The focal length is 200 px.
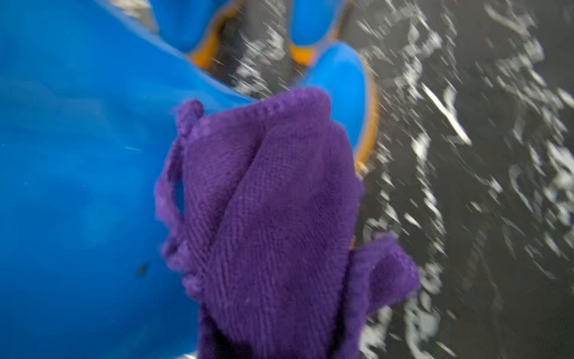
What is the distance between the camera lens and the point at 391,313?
173mm

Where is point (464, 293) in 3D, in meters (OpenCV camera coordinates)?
(0.158, 0.089, 0.171)

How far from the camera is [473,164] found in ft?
0.69

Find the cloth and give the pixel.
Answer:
(273, 202)

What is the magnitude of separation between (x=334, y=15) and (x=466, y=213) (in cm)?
26.0

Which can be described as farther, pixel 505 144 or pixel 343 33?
pixel 343 33

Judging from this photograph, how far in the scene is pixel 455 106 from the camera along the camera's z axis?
24.0 cm

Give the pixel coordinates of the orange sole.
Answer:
(368, 124)

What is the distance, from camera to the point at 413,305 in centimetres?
17.3

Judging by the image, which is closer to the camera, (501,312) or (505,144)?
(501,312)

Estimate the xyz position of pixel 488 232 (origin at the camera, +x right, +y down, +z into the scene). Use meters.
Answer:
(0.194, 0.043, 0.186)

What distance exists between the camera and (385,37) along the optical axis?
29.8 centimetres

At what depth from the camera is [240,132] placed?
0.220ft

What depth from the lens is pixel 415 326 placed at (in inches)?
6.58

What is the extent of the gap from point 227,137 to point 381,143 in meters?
0.22

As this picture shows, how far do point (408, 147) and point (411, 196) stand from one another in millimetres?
56

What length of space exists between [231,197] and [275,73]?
283mm

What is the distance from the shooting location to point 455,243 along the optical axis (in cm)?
18.6
